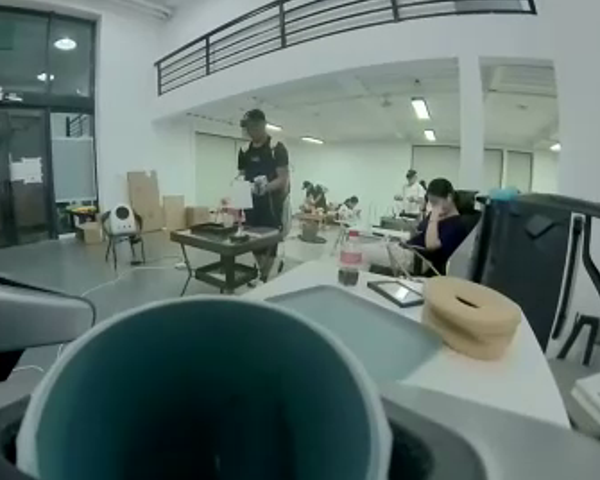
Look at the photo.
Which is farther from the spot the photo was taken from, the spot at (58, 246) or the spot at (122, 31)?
the spot at (122, 31)

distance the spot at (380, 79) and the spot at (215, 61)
261 centimeters

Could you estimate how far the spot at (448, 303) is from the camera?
56 centimeters

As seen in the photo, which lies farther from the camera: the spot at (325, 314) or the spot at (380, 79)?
the spot at (380, 79)

